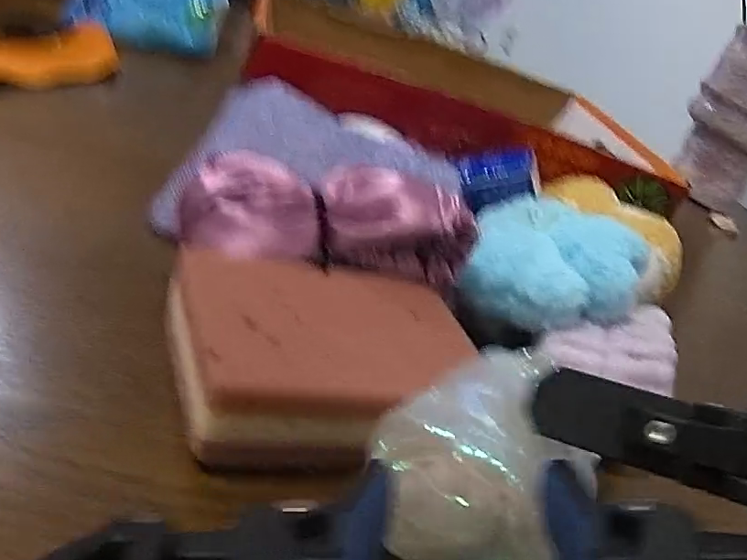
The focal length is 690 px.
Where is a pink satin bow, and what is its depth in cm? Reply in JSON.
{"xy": [246, 207], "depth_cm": 24.2}
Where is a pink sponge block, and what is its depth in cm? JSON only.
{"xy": [633, 351], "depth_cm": 26.9}
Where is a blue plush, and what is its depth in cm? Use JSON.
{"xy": [546, 264], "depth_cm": 28.5}
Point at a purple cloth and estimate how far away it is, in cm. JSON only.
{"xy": [267, 116], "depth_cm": 29.8}
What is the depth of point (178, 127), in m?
0.375
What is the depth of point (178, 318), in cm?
20.1
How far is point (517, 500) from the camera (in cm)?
16.1
